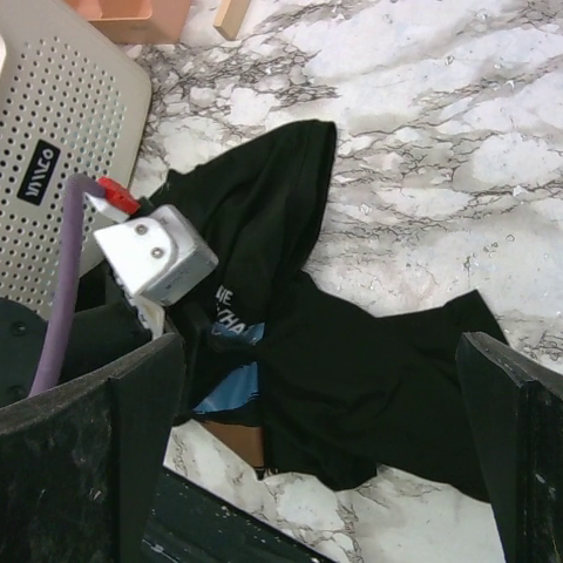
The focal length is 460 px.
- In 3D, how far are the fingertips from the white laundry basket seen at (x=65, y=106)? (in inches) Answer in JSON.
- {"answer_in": 16.4}
